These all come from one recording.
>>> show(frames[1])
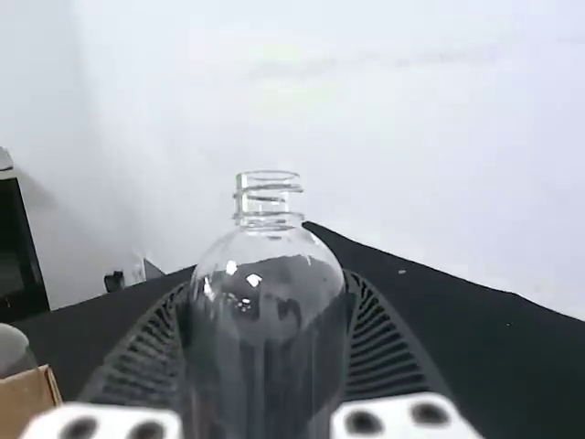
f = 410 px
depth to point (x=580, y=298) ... 42.5 cm
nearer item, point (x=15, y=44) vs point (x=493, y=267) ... point (x=493, y=267)
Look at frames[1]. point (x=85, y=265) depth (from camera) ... 154.2 cm
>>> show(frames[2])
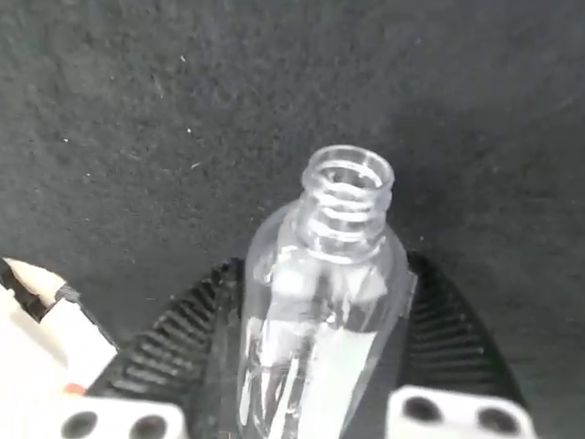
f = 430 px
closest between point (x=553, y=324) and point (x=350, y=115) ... point (x=350, y=115)
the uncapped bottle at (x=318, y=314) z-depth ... 11.9 cm
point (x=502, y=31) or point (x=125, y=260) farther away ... point (x=125, y=260)
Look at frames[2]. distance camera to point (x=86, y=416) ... 7.8 cm
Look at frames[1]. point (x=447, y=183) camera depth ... 48.8 cm
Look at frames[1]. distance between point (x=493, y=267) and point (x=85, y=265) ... 145.1 cm
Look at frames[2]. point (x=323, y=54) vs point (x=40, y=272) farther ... point (x=40, y=272)
